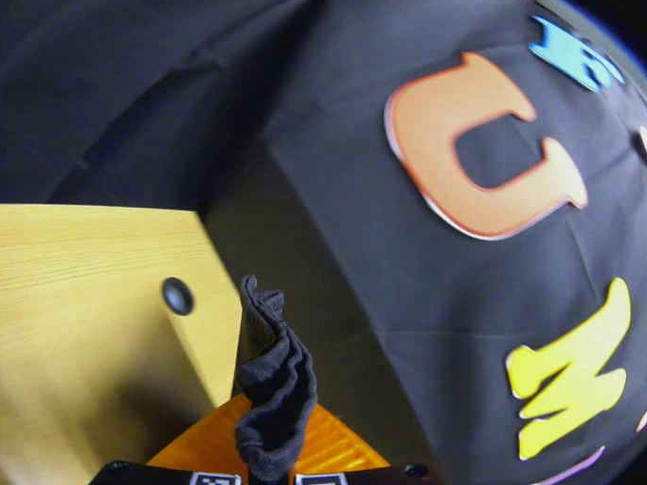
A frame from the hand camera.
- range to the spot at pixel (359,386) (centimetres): 41
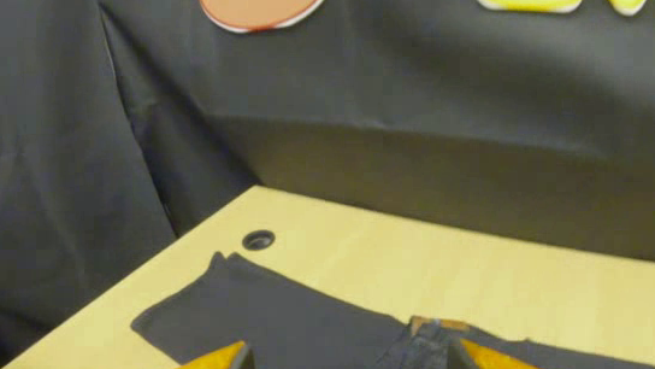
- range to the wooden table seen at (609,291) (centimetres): 39
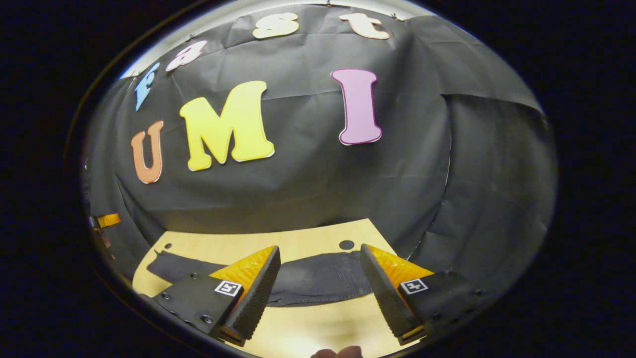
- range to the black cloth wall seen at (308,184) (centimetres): 57
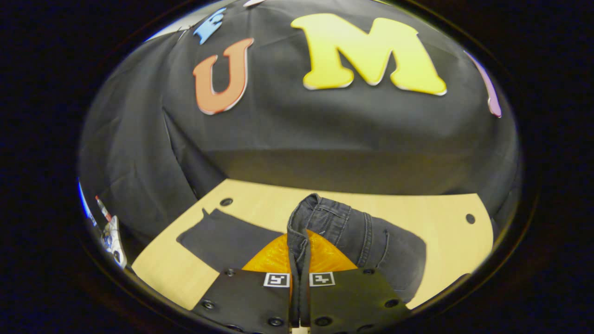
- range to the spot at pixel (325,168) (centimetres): 38
